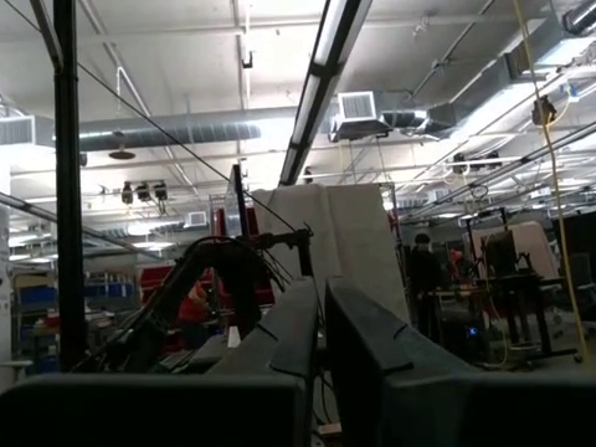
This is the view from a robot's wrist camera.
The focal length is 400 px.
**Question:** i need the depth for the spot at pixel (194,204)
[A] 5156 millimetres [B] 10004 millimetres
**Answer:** [A]

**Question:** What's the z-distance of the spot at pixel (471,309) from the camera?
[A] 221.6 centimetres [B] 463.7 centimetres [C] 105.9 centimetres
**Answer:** [B]

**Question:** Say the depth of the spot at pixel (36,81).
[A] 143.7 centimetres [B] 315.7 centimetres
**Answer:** [B]

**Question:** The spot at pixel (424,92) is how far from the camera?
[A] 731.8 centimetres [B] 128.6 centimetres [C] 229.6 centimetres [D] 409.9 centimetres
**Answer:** [D]

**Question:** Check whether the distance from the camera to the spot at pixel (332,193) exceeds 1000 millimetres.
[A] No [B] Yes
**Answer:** [B]

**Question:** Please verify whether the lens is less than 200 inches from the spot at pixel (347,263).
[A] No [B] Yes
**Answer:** [B]

